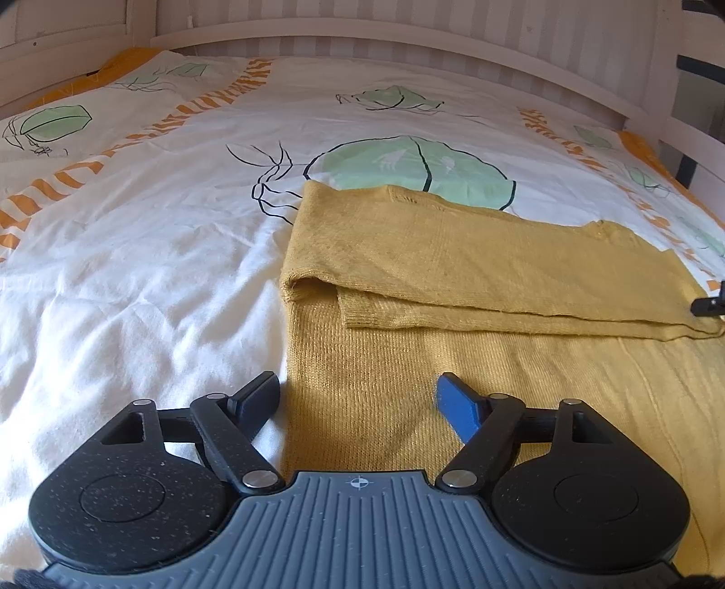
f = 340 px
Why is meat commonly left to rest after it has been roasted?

Resting allows the juices to redistribute, so that the meat stays moist when it is carved.

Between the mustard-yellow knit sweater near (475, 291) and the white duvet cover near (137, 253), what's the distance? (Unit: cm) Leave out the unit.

22.1

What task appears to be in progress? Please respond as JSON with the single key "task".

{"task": "folding a garment on a bed"}

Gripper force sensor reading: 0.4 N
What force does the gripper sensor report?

The gripper sensor reports a force of 0.4 N.

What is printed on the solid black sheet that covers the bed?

The sheet is white, with printed green shapes.

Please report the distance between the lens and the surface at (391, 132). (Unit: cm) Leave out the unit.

47.2

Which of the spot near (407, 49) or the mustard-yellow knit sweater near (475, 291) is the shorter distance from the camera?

mustard-yellow knit sweater

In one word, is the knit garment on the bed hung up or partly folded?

Folded

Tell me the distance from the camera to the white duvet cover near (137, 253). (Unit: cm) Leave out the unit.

19.2

